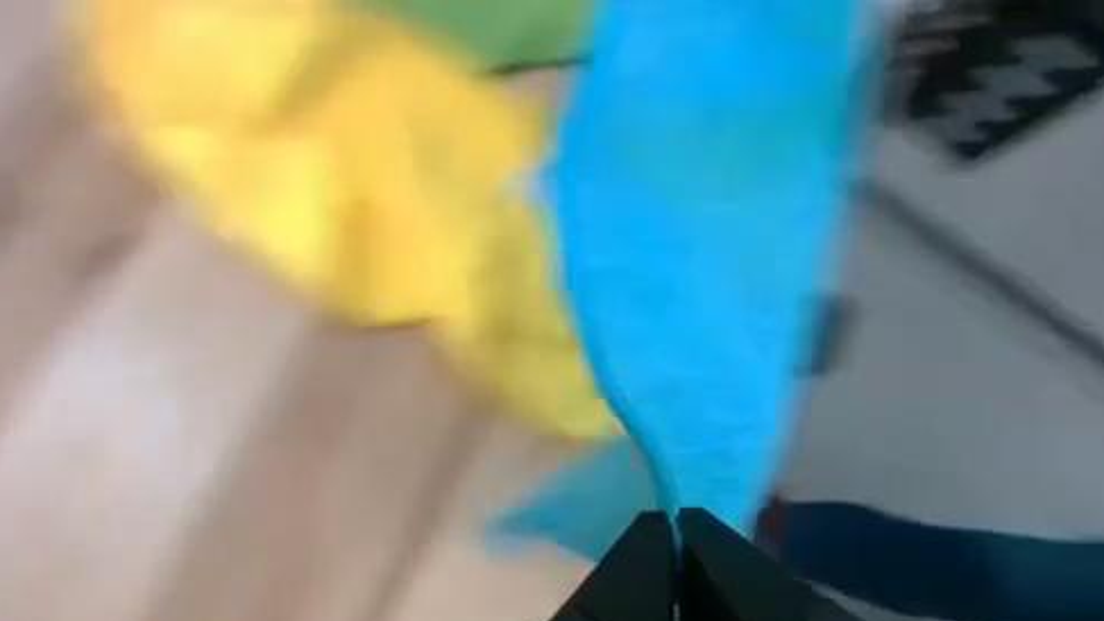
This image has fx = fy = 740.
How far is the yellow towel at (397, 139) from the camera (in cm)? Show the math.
Actual size ≈ 14.3 cm
Opposite edges: (304, 291), (448, 58)
Size in the image = √((448 − 304)² + (291 − 58)²) = 274 px
Depth = focal length × actual size ÷ size in the image = 740 × 14.3 ÷ 274 = 38.6 cm
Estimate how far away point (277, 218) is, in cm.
37.4
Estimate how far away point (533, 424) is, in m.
0.405
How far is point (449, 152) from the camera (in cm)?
39.2
